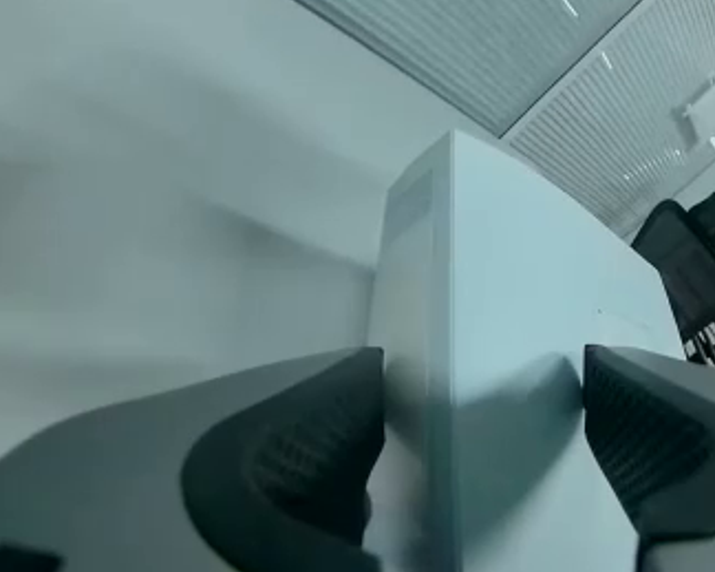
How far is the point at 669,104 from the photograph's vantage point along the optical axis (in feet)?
2.178

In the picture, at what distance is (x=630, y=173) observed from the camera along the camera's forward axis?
944mm

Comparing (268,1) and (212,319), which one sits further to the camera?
(268,1)

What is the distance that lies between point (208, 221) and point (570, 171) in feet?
3.617

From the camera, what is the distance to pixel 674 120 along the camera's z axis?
2.357ft

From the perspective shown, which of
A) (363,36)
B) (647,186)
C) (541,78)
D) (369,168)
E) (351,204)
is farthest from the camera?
(647,186)

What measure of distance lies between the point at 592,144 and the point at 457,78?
0.560 metres

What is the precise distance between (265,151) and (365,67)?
349 mm

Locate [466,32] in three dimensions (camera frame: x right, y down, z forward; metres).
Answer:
(0.192, -0.525, 0.541)

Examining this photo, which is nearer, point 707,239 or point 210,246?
point 210,246

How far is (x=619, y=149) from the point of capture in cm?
83.2

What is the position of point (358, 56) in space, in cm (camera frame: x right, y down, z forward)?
(-2.5, -39.5, 51.8)

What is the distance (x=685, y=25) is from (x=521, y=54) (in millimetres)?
557

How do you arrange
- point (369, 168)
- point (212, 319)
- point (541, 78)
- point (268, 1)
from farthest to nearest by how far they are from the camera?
1. point (541, 78)
2. point (268, 1)
3. point (369, 168)
4. point (212, 319)

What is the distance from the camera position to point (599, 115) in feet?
2.355

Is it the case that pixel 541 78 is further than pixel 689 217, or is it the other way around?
pixel 689 217

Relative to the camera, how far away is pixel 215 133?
259 mm

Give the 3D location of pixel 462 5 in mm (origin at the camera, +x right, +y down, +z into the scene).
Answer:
(166, -551, 493)

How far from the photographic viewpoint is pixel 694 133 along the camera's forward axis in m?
0.765

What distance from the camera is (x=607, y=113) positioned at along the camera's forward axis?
709mm

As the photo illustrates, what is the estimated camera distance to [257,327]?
0.658 feet

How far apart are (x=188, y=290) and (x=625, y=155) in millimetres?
1301

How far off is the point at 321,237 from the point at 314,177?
66 mm
